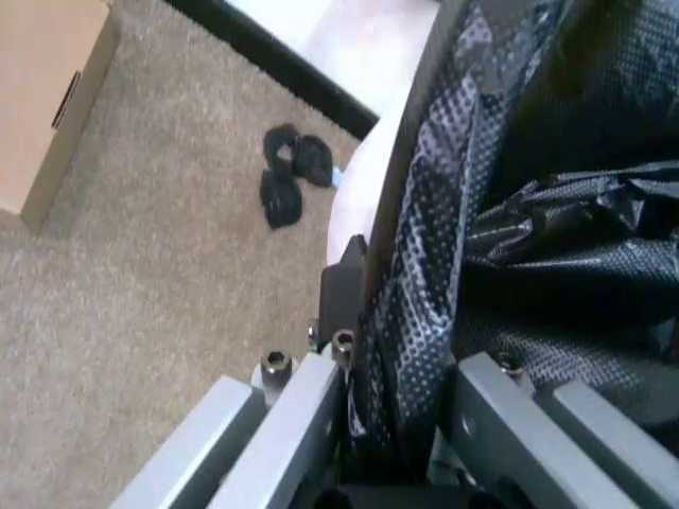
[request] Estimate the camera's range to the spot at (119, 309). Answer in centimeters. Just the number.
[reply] 36.5
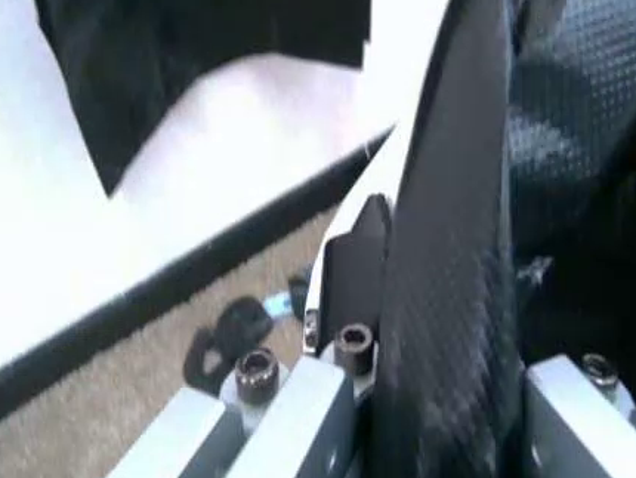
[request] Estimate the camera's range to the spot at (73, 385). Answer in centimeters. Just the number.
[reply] 57.6
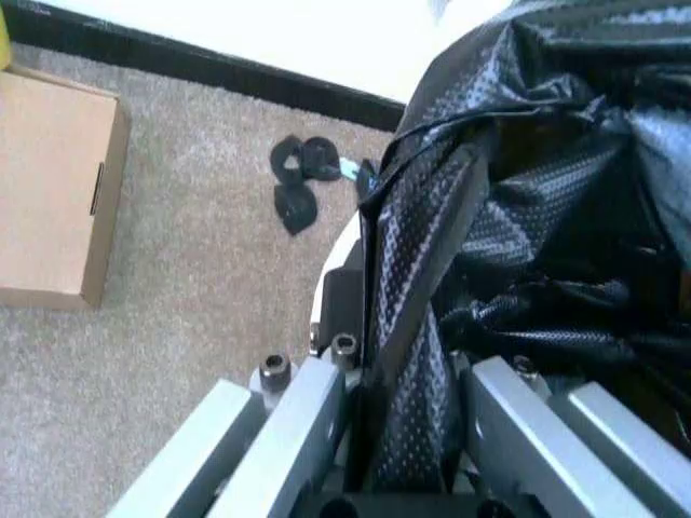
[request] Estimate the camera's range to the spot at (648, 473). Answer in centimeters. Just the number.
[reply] 6.2
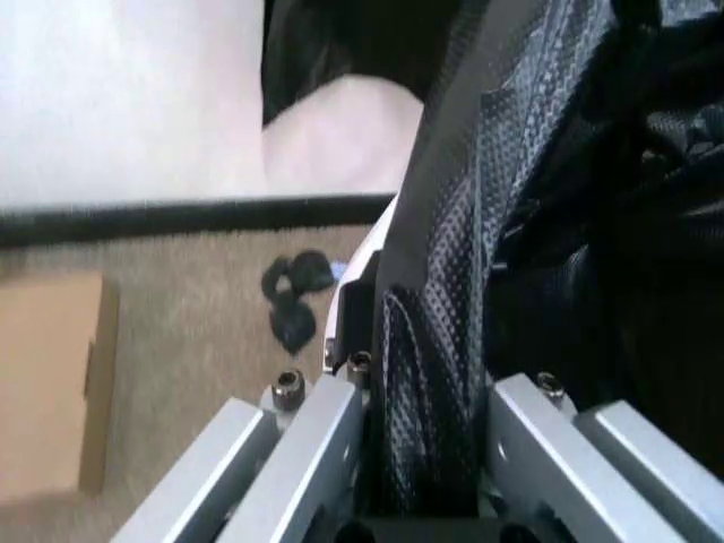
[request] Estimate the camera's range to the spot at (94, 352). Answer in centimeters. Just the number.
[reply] 41.3
